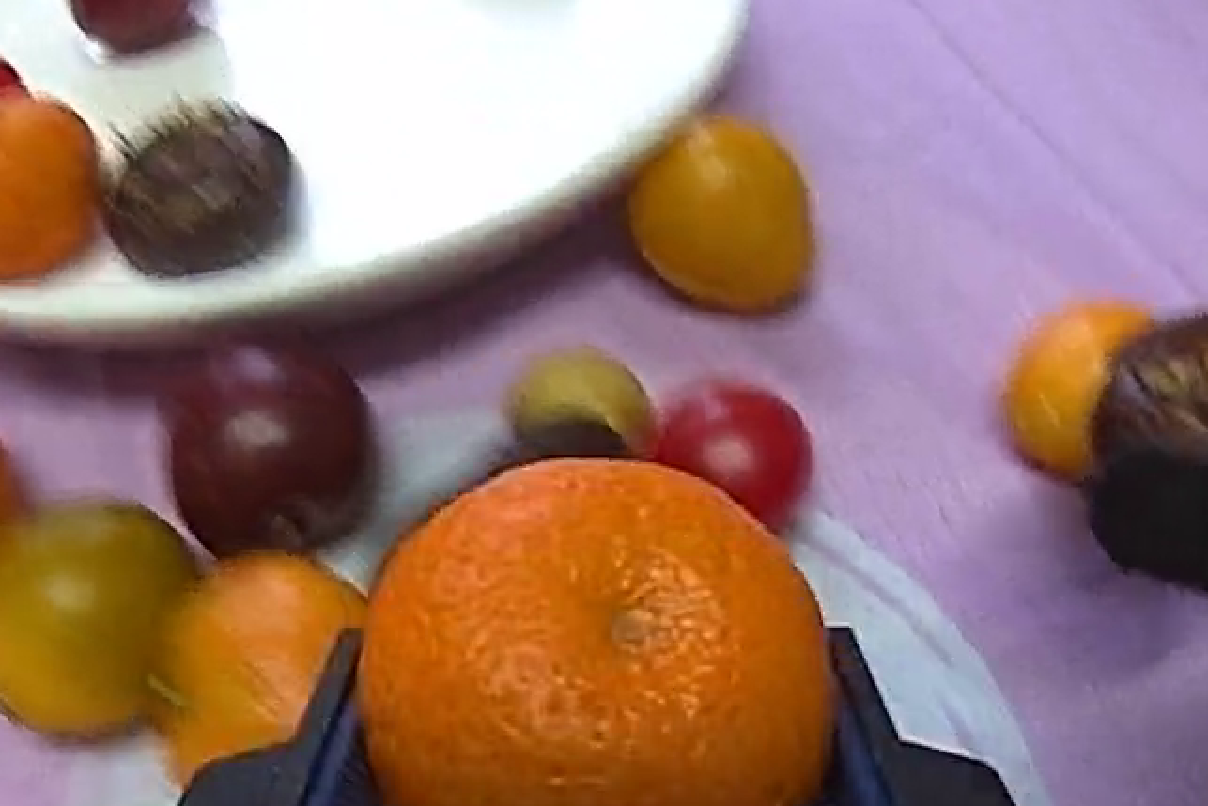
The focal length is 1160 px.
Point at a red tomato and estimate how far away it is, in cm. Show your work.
Location: (727, 433)
Opposite edges: (672, 403), (809, 482)
Size in the image = √((809 − 672)² + (482 − 403)²) = 158 px
Physical size ≈ 2.7 cm
Distance from the camera = focal length × physical size ÷ size in the image = 1160 × 2.7 ÷ 158 = 19.8 cm
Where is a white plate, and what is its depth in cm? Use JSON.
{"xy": [446, 93], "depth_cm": 28.2}
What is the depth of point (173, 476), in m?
0.19
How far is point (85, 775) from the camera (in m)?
0.17
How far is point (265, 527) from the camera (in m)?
0.19
